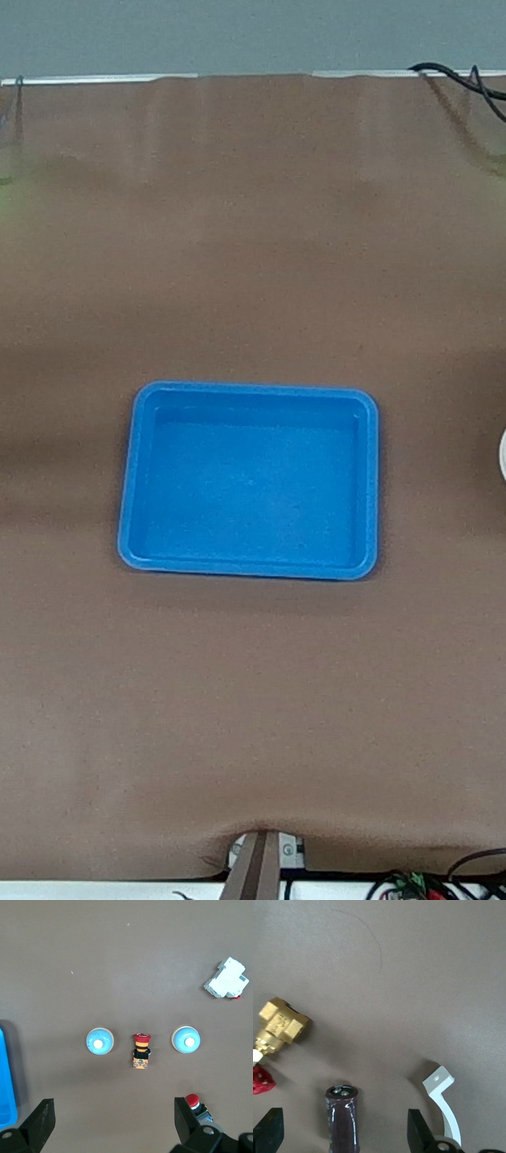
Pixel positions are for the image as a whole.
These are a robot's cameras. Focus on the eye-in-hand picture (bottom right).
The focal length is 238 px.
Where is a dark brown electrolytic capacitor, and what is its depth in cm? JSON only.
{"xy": [343, 1122], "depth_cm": 20.5}
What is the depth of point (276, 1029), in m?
0.191
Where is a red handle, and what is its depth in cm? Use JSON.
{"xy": [253, 1076], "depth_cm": 18.6}
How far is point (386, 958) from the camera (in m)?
0.204
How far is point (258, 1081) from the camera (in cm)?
18.6
